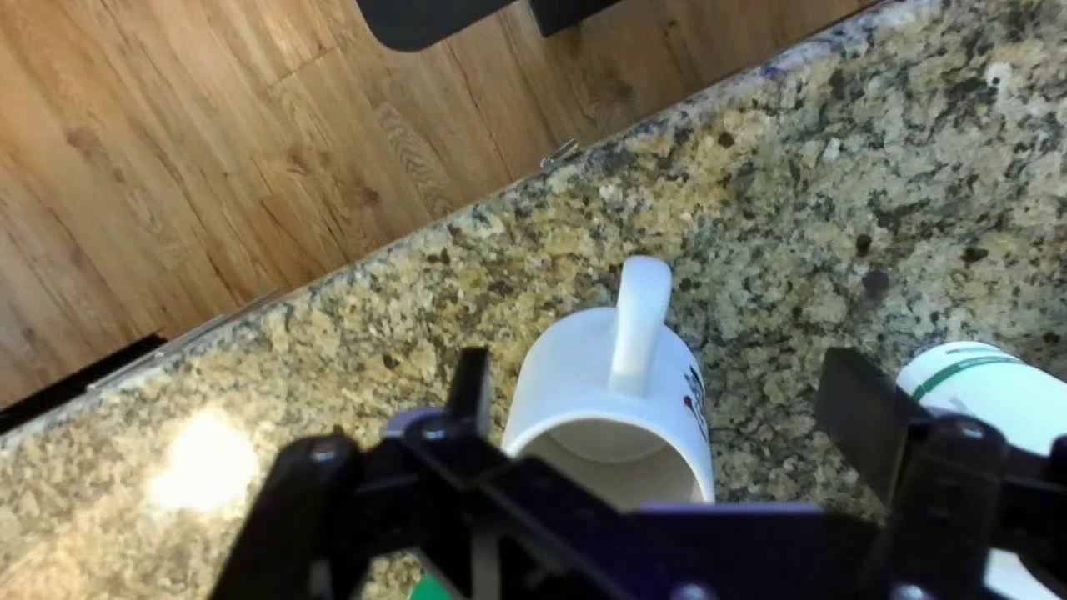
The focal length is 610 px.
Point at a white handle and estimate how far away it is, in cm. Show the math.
Location: (643, 302)
Edge pixels: (627, 393), (650, 257)
Size in pixels = sqrt((650 - 627)^2 + (393 - 257)^2) = 138 px
True size ≈ 5.5 cm
Depth = focal length * true size / size in pixels = 610 * 5.5 / 138 = 24.3 cm
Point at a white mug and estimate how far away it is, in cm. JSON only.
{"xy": [631, 402], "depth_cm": 23.1}
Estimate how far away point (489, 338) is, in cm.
33.8
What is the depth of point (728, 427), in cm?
33.4
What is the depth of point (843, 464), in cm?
33.1
